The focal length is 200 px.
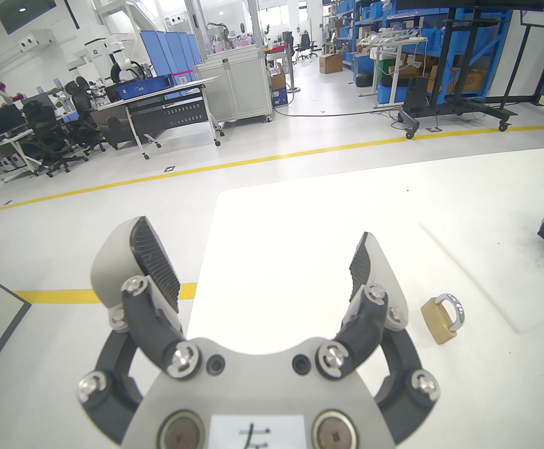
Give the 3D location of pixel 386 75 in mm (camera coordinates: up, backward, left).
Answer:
(1981, -2559, -1628)

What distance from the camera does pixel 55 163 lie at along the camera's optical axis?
3.224 m

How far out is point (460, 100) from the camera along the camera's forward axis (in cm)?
197.7

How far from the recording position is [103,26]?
4401 mm

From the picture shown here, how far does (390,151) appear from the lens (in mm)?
1870

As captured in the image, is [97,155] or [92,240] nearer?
[92,240]

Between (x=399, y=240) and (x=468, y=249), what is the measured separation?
0.322ft

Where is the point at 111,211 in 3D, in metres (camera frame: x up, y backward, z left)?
(0.124, -1.977, 1.534)

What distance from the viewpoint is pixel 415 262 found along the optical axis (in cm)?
29.6

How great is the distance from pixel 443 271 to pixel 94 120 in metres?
4.425

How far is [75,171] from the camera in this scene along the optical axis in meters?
3.040

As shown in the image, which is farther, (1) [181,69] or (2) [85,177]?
(1) [181,69]

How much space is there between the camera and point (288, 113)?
3142mm

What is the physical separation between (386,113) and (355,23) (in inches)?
150.51

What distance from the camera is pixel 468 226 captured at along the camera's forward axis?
1.045ft

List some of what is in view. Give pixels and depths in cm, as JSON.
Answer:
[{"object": "padlock", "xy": [442, 321], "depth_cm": 21.7}, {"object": "desk", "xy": [318, 204], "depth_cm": 41.6}]

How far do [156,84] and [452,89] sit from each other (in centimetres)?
355.7

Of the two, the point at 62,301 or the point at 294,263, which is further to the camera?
the point at 62,301
